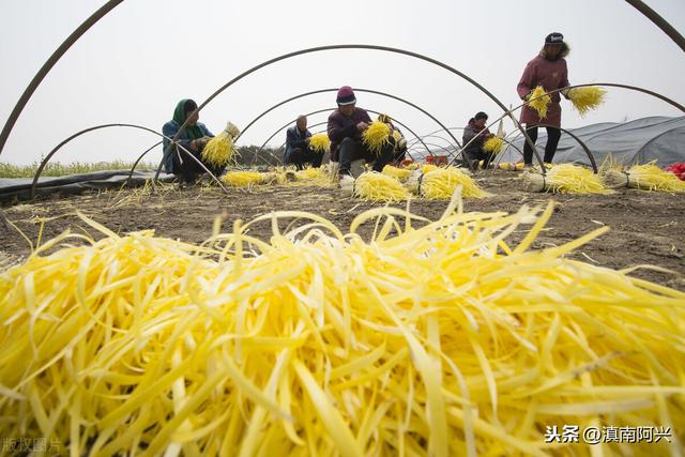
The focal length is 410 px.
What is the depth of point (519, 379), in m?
0.958
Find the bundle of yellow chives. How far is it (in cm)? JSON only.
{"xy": [566, 181], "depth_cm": 304.5}
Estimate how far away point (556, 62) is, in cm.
394.7
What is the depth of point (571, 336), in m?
0.988
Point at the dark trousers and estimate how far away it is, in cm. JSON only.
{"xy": [364, 153], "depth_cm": 415.4}
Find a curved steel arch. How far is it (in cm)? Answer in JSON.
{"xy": [351, 47], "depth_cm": 359.8}
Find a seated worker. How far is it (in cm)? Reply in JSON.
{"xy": [352, 135], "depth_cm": 410.4}
